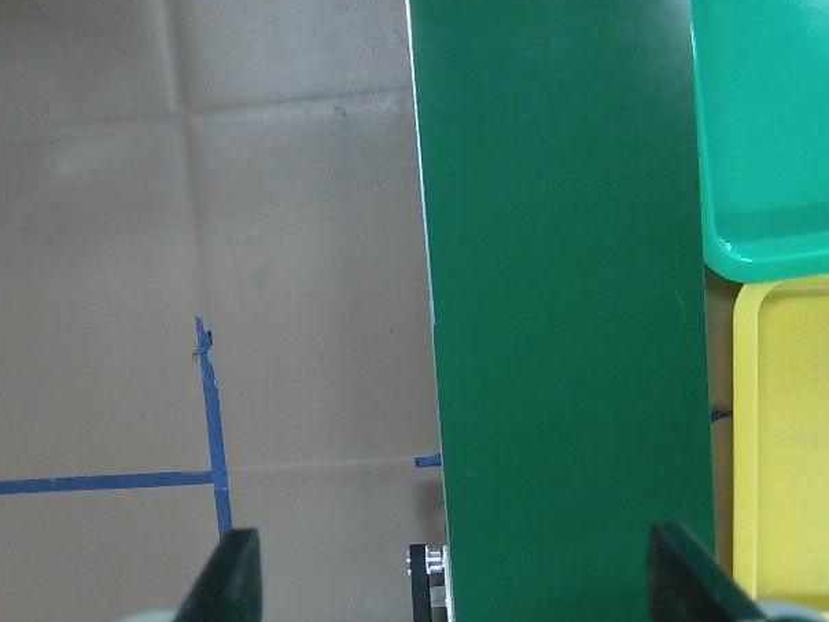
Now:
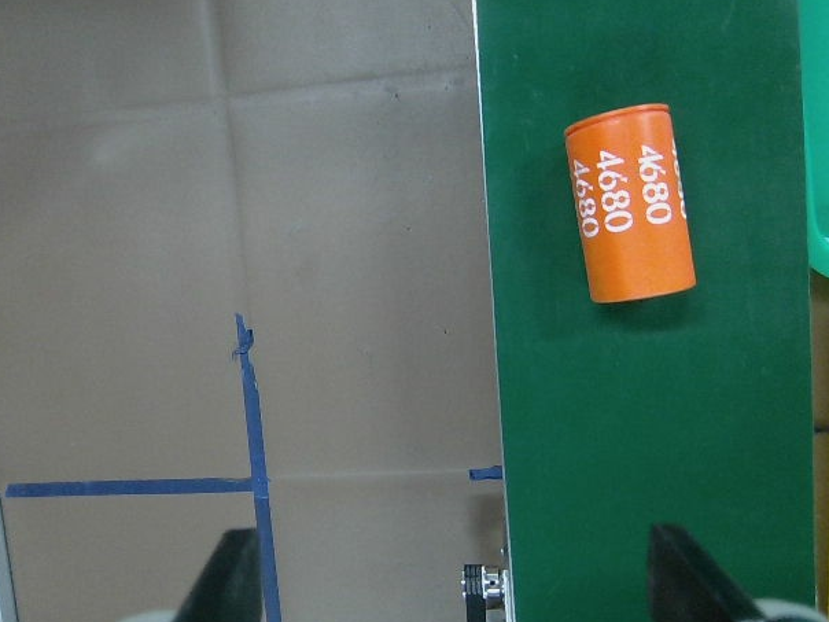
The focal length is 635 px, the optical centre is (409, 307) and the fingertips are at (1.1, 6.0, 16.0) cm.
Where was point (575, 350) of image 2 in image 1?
[507, 348]
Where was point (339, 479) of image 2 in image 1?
[295, 470]
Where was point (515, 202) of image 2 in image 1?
[451, 214]
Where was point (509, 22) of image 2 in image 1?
[441, 57]
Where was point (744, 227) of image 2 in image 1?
[651, 242]
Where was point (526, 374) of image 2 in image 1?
[462, 369]
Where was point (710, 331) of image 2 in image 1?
[623, 333]
